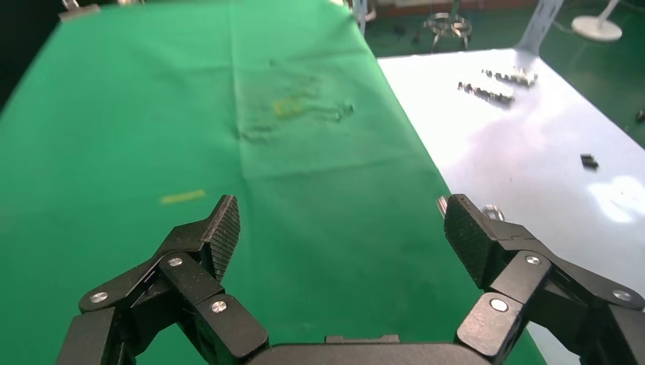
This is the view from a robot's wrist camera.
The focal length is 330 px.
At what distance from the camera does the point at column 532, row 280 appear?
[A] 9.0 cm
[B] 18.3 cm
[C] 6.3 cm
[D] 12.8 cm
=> [A] 9.0 cm
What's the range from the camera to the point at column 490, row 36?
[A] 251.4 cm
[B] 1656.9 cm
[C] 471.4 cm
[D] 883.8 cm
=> [A] 251.4 cm
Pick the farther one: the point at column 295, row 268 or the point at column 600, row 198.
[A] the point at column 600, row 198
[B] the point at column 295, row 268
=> [A] the point at column 600, row 198
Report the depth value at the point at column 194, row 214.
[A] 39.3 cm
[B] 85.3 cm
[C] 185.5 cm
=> [A] 39.3 cm
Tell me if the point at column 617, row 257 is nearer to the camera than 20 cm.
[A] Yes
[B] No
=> [B] No
